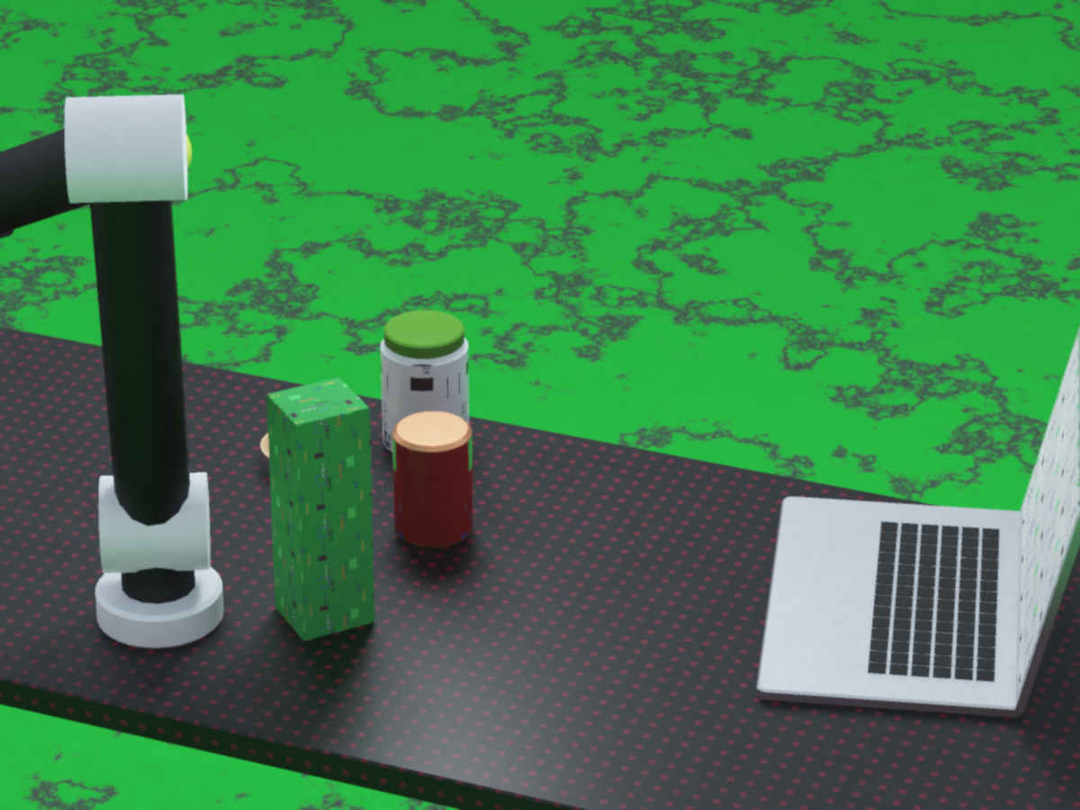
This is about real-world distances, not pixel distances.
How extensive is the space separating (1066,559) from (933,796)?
23.0 cm

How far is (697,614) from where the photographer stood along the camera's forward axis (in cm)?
328.2

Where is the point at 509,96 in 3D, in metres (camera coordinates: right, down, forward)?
(-0.050, -0.512, 5.999)

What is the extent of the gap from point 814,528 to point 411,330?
43.7cm

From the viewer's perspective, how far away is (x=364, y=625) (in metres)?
3.264

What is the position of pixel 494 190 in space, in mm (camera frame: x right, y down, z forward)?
(-72, -338, 5680)

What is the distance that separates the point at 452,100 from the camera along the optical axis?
598.6cm

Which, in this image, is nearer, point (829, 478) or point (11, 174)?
point (11, 174)

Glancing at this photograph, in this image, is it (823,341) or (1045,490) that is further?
(823,341)

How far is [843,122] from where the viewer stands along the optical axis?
5908mm

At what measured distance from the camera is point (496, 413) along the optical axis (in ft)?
16.540

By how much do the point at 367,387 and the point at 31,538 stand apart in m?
1.732

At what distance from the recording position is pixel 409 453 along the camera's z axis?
333.8cm

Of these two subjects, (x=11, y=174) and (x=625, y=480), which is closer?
(x=11, y=174)

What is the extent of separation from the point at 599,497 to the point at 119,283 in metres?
0.647

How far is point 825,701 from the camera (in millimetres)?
3148

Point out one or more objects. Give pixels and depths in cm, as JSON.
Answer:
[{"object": "box", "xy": [321, 508], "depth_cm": 318.6}, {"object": "can", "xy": [433, 479], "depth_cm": 334.4}]

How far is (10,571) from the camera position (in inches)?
131.73
